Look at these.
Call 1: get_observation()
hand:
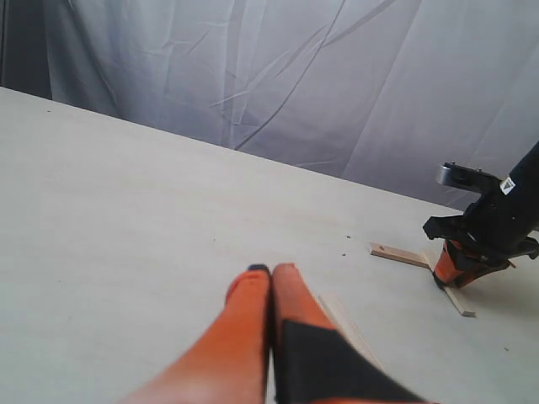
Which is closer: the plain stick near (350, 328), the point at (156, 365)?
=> the point at (156, 365)
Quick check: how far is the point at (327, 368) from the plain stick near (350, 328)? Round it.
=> 37 cm
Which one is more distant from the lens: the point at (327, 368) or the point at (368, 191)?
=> the point at (368, 191)
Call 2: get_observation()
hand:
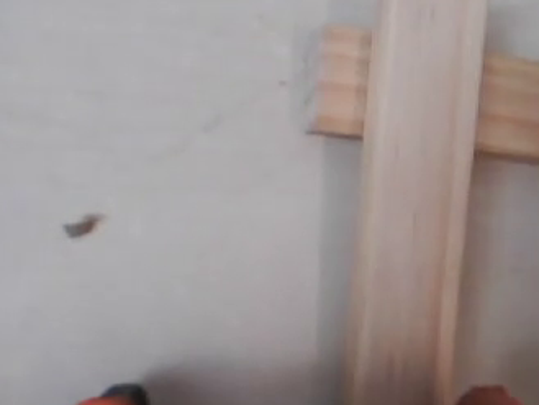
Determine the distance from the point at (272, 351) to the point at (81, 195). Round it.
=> 4 cm
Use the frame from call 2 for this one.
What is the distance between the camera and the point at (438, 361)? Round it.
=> 13 cm
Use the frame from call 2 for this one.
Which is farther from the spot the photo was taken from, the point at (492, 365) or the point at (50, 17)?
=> the point at (492, 365)
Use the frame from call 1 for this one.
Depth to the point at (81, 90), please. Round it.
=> 89 cm
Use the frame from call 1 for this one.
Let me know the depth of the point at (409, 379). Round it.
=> 39 cm
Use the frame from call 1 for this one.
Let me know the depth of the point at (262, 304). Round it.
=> 9 cm
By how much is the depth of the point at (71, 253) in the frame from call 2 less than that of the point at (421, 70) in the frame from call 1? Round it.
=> 66 cm
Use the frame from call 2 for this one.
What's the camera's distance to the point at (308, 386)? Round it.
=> 14 cm
